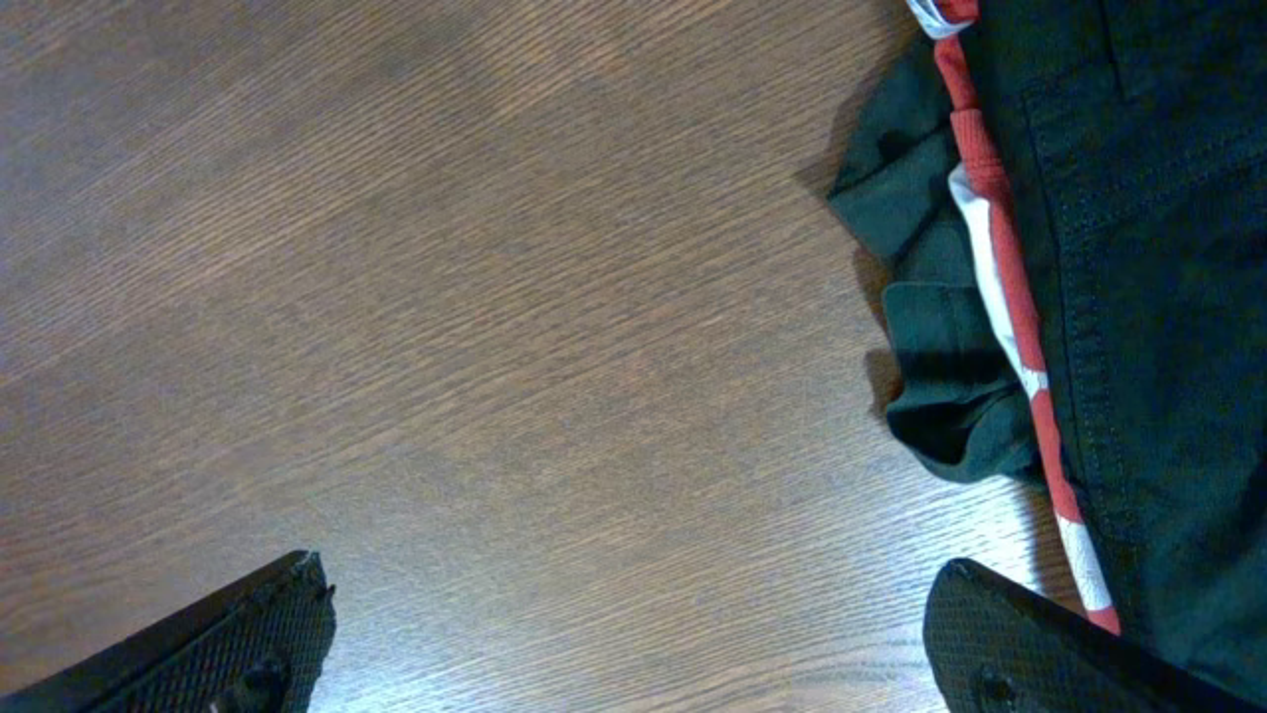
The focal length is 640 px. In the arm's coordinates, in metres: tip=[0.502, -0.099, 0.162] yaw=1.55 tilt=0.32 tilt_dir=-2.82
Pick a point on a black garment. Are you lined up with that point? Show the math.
Black garment: at (957, 414)
Where the gripper would land: (677, 388)
Gap right in the image ~ 0.106 m
Gap up in the image ~ -0.005 m
Image right, in the arm's axes = (cos(yaw), sin(yaw)) = (cos(1.55), sin(1.55)) = (0.021, 1.000)
Image up, in the arm's axes = (-sin(yaw), cos(yaw)) = (-1.000, 0.021)
Move = gap right * image right + gap up * image up = 0.106 * (0.021, 1.000) + (-0.005) * (-1.000, 0.021) = (0.007, 0.106) m
Target = tip + move = (0.502, -0.099) + (0.007, 0.106) = (0.509, 0.007) m
Distance to move = sqrt(0.007**2 + 0.106**2) = 0.106 m
Lined up (within 0.02 m)? 0.106 >= 0.02, so no
